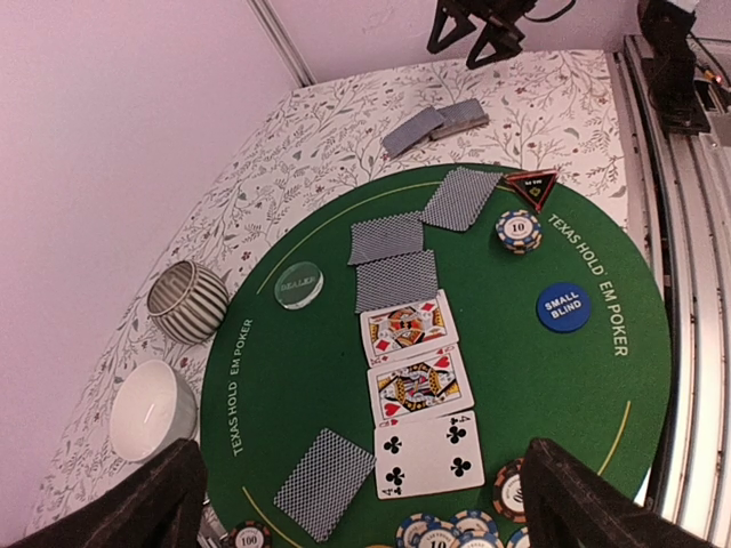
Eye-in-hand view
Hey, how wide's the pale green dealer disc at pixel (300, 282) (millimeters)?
59 mm

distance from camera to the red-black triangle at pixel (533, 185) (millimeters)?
389 mm

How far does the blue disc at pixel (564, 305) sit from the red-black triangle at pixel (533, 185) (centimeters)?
15.1 cm

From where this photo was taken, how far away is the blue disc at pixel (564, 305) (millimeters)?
301 mm

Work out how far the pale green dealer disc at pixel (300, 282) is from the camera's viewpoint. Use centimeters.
44.1 cm

